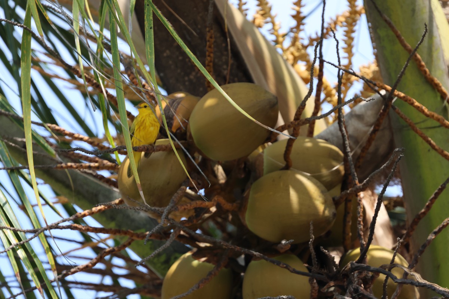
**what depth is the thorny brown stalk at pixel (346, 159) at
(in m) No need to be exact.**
about 2.0 m

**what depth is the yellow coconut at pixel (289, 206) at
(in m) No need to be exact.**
about 1.9 m

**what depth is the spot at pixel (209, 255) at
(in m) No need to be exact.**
about 2.1 m

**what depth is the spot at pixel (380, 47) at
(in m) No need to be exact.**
about 2.3 m

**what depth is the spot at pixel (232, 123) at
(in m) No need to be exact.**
about 1.9 m

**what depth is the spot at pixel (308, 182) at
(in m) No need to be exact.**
about 1.9 m

